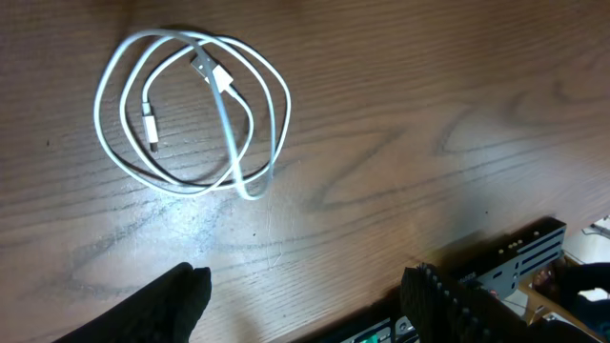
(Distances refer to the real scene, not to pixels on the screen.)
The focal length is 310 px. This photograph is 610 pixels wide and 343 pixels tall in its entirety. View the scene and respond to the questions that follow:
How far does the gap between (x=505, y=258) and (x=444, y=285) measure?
392mm

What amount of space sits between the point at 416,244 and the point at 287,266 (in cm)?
15.5

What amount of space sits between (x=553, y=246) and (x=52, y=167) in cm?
57.8

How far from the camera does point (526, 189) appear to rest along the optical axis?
0.395 metres

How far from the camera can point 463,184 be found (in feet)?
1.124

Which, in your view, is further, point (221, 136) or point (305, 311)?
point (305, 311)

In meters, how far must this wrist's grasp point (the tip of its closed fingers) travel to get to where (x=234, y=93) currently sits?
0.151

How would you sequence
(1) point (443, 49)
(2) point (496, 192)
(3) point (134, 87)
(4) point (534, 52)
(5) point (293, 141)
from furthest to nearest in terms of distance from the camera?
1. (2) point (496, 192)
2. (4) point (534, 52)
3. (1) point (443, 49)
4. (5) point (293, 141)
5. (3) point (134, 87)

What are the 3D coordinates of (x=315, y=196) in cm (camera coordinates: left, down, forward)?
(-0.8, 2.2, 26.9)

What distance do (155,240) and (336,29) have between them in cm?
20.4

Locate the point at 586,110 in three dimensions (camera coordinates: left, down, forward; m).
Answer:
(-0.351, -0.078, 0.385)

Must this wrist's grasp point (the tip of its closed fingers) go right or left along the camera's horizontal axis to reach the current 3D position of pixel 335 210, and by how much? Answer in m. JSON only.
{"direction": "right", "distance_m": 0.026}

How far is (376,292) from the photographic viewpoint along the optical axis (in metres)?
0.350

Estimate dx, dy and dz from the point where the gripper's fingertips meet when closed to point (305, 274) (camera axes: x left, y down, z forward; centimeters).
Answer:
(0.1, 6.5, 20.3)

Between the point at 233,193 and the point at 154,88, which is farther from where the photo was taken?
the point at 233,193

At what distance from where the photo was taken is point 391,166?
0.953 feet

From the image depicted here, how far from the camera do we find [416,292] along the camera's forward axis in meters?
0.096

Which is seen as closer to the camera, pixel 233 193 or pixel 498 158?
pixel 233 193

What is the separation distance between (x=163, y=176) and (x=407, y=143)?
209 mm

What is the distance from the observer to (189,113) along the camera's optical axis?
0.205 m

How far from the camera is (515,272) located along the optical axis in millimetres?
409

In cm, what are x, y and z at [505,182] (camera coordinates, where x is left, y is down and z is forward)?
(-24.0, 1.3, 37.2)

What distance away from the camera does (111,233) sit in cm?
21.3

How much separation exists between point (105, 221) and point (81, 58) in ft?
0.343

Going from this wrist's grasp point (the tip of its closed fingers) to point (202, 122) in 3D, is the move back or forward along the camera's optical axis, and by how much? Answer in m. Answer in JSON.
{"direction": "forward", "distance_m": 0.115}

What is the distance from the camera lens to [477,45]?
28.0 centimetres

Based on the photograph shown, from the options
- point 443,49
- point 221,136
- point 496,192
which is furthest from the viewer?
point 496,192
